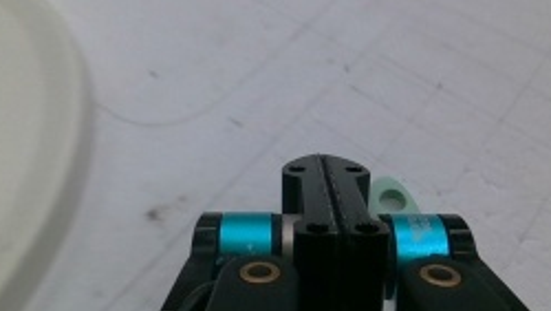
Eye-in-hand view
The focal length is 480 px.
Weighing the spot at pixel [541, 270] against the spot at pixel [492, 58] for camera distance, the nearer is the spot at pixel [541, 270].
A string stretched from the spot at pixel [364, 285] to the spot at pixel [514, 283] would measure seven centimetres.
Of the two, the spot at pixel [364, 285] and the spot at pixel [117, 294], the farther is the spot at pixel [117, 294].
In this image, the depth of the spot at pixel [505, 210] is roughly fourteen centimetres.
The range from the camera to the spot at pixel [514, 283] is thirteen centimetres.
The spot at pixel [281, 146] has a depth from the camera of sixteen centimetres.
